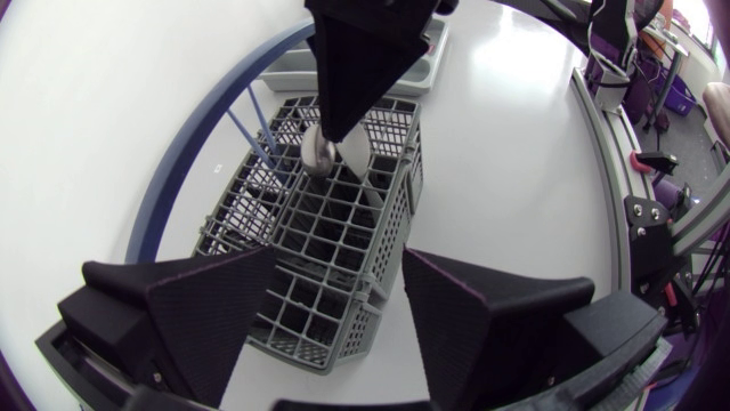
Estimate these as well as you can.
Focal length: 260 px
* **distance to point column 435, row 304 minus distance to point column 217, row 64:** -582mm.
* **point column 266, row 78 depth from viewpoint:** 456mm.
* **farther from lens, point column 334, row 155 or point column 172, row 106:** Point column 172, row 106.
